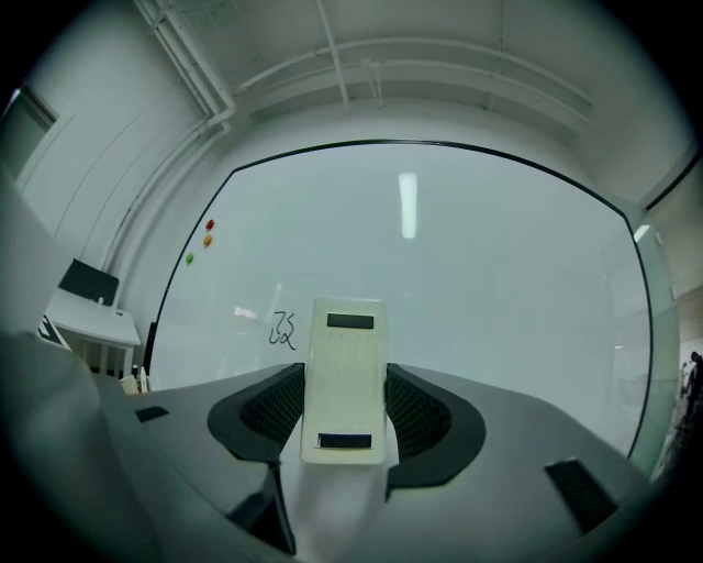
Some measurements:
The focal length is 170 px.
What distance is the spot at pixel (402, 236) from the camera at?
roughly 7.7 in

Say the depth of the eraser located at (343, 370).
roughly 3.6 in

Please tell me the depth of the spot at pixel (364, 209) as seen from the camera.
roughly 9.0 in

